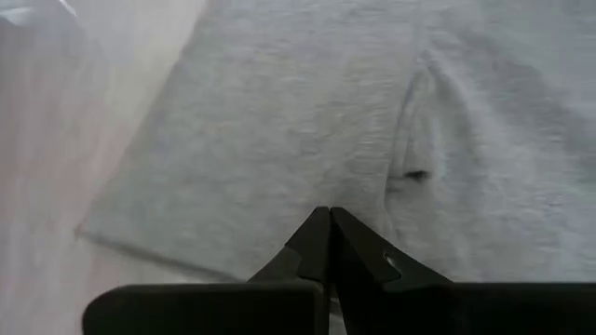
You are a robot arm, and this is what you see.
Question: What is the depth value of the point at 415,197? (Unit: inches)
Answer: 4.9 in.

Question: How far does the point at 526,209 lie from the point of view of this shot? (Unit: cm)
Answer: 12.4 cm.

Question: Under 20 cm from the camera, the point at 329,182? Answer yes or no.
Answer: Yes.

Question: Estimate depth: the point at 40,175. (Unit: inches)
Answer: 5.7 in.

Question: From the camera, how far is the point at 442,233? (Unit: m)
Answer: 0.121 m.

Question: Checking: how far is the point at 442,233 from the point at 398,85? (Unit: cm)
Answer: 6.9 cm.

